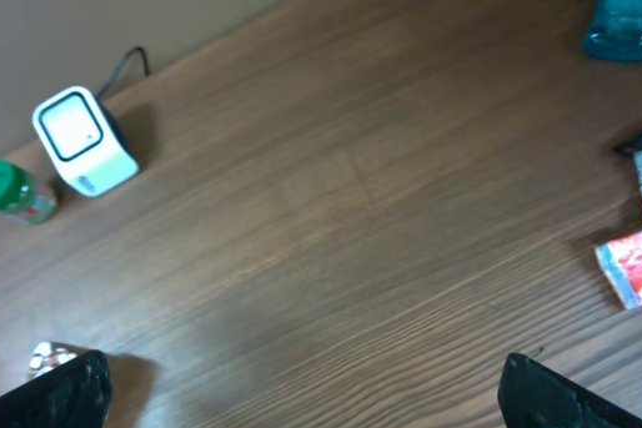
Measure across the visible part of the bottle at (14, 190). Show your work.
Physical span ≈ 6.3 cm
Edges: (5, 213), (24, 170)
Span in the image = √((24 − 5)² + (213 − 170)²) = 47 px
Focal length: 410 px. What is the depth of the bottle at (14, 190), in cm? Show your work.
Distance from the camera = focal length × physical span ÷ span in the image = 410 × 6.3 ÷ 47 = 55.0 cm
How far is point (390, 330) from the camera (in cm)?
44.4
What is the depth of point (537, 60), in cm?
52.0
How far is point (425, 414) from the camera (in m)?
0.41
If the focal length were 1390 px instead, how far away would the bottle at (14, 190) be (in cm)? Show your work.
Distance from the camera = focal length × physical span ÷ span in the image = 1390 × 6.3 ÷ 47 = 186.3 cm
